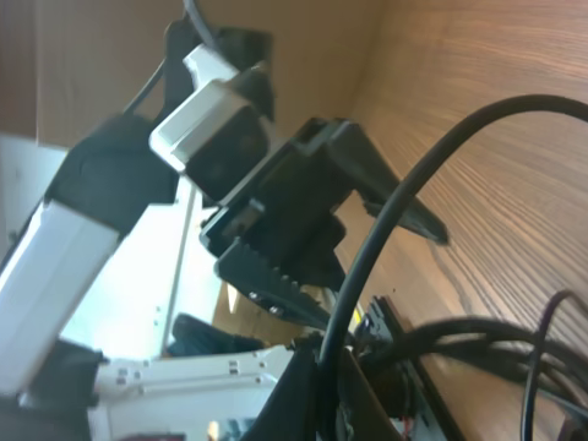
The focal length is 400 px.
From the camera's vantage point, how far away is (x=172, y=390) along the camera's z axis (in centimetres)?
37.4

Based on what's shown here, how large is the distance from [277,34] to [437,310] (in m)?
0.594

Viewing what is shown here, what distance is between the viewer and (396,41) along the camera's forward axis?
68.9 centimetres

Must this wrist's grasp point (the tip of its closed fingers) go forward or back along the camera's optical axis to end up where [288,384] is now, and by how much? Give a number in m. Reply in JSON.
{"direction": "back", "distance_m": 0.023}

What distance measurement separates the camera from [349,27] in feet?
2.540

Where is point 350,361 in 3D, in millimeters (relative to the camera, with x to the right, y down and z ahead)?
(12, 29, 80)

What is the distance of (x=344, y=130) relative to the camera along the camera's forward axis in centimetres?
20.8

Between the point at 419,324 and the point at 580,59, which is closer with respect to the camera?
the point at 580,59

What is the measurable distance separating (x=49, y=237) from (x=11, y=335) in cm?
9.2

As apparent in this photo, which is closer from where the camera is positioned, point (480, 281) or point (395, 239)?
point (480, 281)

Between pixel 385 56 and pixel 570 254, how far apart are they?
20.73 inches

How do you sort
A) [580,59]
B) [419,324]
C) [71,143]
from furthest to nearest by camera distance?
[71,143]
[419,324]
[580,59]

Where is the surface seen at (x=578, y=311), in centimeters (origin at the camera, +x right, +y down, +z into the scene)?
(23.1, 7.4, 30.2)

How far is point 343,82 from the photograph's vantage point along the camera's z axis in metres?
0.820

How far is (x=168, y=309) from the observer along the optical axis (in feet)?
9.491

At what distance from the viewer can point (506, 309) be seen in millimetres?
372

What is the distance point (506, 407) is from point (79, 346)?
41.7cm

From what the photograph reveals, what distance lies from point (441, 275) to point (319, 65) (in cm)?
51.9

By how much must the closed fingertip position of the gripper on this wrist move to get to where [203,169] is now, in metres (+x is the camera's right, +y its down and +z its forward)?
(-0.046, -0.057, 0.081)

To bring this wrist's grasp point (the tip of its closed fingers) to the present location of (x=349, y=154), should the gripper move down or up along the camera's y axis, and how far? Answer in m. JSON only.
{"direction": "up", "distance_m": 0.068}

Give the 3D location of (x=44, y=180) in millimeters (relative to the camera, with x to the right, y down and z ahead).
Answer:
(-1368, -221, 2293)

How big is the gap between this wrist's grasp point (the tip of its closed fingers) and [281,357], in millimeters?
352

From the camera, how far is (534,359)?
317 millimetres

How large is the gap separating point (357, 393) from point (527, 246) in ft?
1.185

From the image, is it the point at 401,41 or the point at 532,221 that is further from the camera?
the point at 401,41

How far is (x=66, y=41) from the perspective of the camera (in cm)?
75.9

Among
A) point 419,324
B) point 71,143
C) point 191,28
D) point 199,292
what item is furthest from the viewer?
point 199,292
